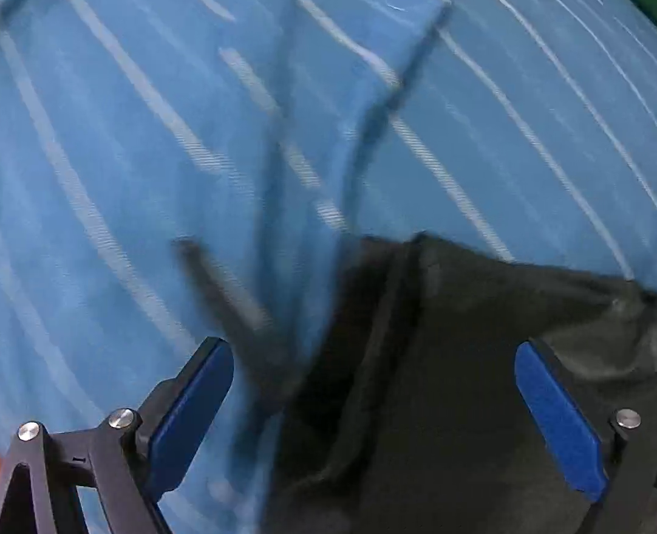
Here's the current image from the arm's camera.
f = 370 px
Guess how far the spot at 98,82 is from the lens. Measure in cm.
17.5 cm
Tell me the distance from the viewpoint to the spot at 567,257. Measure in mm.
183 mm
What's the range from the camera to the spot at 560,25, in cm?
19.6 cm
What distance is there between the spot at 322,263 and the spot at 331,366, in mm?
48 mm
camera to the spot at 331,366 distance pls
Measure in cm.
16.7 cm
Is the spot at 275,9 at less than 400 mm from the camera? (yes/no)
Yes
